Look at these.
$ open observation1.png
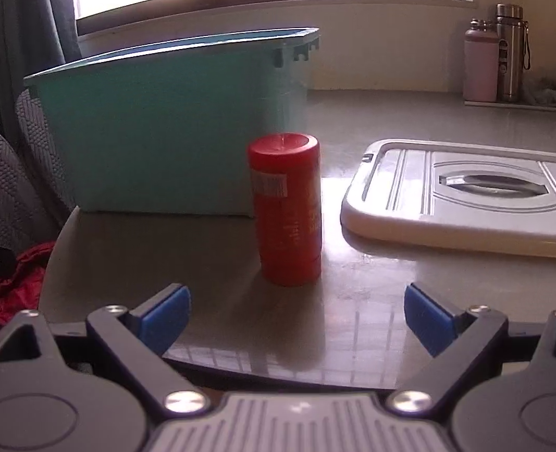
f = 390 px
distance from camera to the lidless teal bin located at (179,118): 32.5cm
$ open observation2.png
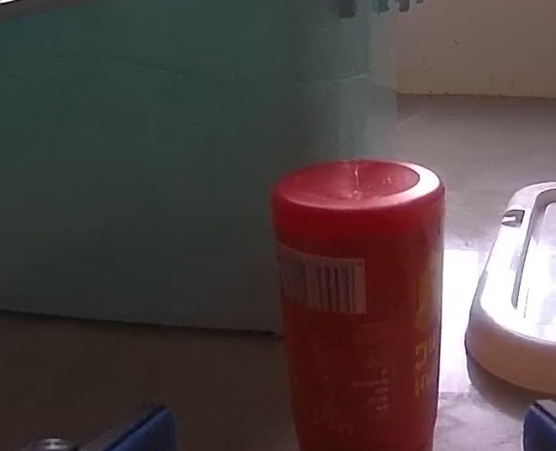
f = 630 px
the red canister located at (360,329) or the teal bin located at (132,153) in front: the red canister
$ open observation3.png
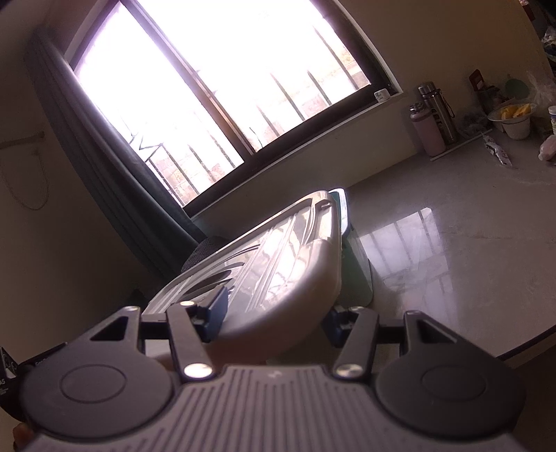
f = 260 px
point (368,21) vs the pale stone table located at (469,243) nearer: the pale stone table located at (469,243)
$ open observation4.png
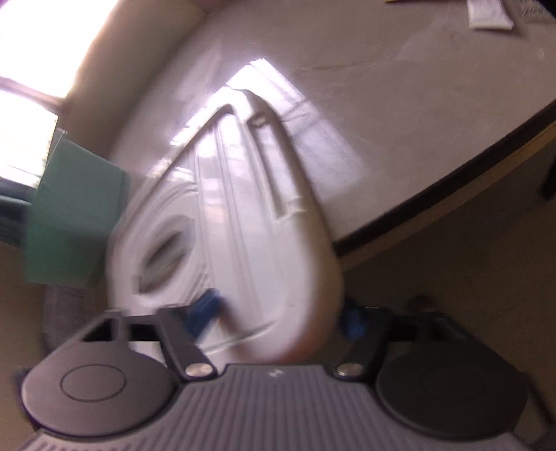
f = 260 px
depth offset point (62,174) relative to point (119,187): -10.6cm
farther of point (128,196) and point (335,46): point (128,196)
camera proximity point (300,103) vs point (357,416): point (357,416)
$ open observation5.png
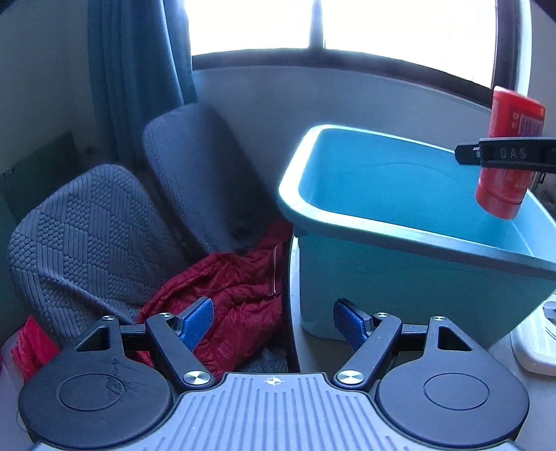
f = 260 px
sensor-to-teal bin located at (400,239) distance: 14.5cm
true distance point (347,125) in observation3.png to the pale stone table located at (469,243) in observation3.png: 65.3cm
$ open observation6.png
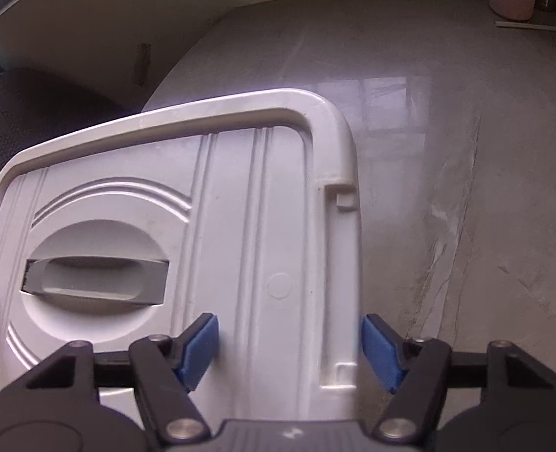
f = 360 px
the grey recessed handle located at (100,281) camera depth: 18.9cm
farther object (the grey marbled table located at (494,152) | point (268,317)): the grey marbled table located at (494,152)
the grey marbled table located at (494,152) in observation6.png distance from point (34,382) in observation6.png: 42.2cm
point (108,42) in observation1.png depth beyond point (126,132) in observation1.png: 63.6cm
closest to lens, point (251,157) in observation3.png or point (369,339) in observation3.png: point (369,339) in observation3.png
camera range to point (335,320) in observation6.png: 14.8cm
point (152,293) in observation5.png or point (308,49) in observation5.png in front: point (152,293) in observation5.png
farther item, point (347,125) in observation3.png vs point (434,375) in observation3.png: point (347,125) in observation3.png
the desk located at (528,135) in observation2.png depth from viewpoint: 60.3cm
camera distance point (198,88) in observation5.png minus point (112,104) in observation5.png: 12.6cm
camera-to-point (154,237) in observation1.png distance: 36.5cm
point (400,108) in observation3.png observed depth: 77.5cm
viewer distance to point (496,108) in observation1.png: 69.3cm
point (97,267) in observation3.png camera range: 128.3cm
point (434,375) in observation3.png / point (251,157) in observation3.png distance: 117.6cm
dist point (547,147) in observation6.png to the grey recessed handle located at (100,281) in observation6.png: 44.9cm
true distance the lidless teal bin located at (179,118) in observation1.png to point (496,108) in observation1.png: 67.4cm
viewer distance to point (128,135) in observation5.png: 71.9cm
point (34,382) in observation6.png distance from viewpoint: 6.6cm
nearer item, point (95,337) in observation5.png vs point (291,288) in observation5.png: point (95,337) in observation5.png
